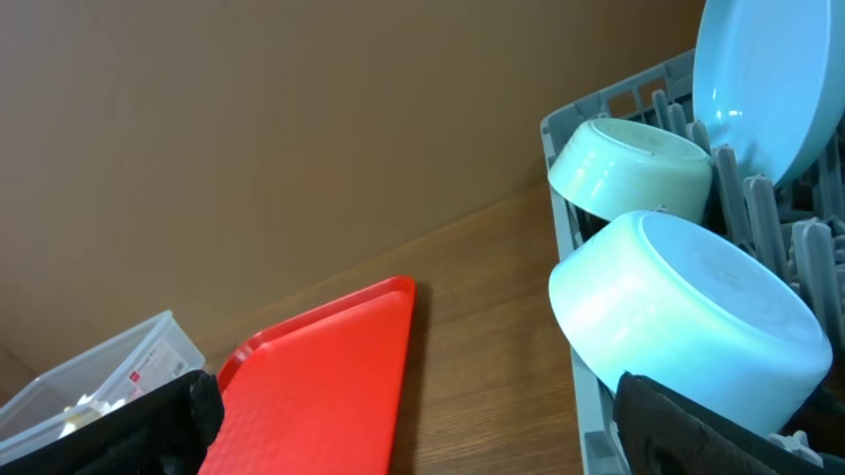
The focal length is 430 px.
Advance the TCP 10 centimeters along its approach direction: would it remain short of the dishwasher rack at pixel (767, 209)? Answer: yes
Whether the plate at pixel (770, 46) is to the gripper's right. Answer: yes
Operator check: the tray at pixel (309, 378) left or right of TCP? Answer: Left for the tray at pixel (309, 378).
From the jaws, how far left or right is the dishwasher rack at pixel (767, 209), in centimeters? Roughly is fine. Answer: Just about 20 centimeters right.
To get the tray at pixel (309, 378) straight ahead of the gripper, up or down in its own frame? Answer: Shift down.
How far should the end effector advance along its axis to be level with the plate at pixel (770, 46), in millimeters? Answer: 267 millimeters forward.
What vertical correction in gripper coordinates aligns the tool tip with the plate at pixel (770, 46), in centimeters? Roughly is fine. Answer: Move 7 centimeters up.
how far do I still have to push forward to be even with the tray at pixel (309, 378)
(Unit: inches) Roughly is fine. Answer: I'd say 12 inches.
